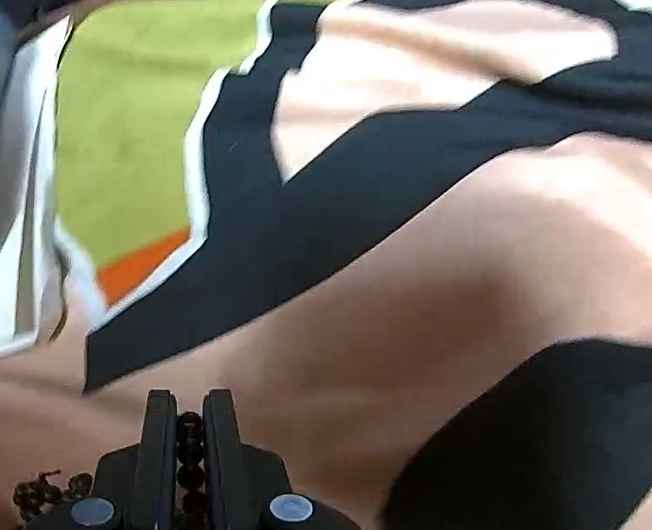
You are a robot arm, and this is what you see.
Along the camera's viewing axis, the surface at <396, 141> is 21.1 cm out.
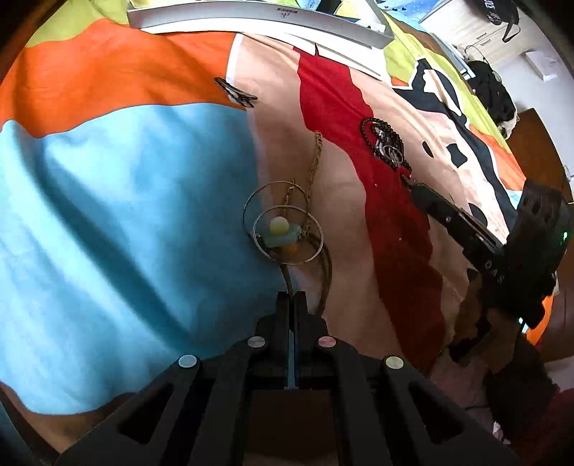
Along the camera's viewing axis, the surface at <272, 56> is 18.3 cm out.
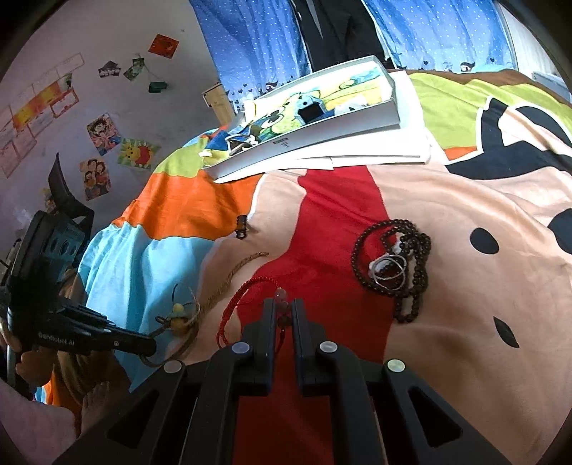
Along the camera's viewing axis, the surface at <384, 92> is 25.2 cm out.
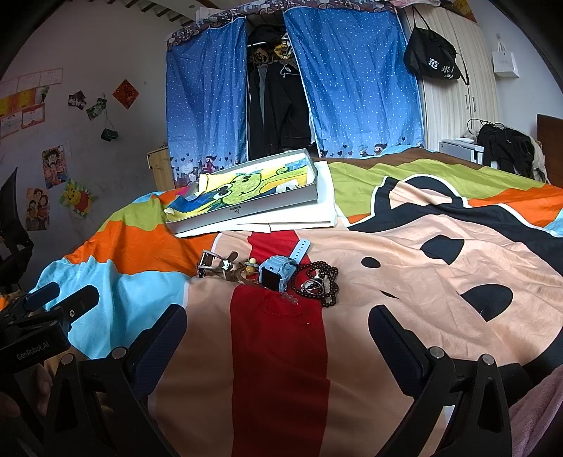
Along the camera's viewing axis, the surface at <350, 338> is 19.3 cm out.
